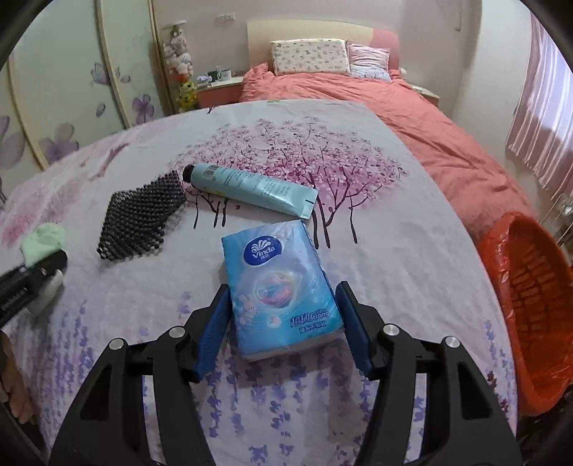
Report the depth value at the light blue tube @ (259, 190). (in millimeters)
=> About 151 mm from the camera.
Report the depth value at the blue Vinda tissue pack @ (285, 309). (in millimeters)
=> About 93 mm from the camera.
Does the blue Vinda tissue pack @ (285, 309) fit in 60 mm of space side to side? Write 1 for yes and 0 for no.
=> 1
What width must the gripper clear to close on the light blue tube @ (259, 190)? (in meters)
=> Maybe 0.022 m.
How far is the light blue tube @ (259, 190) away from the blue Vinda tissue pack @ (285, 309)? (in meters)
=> I get 0.088 m.
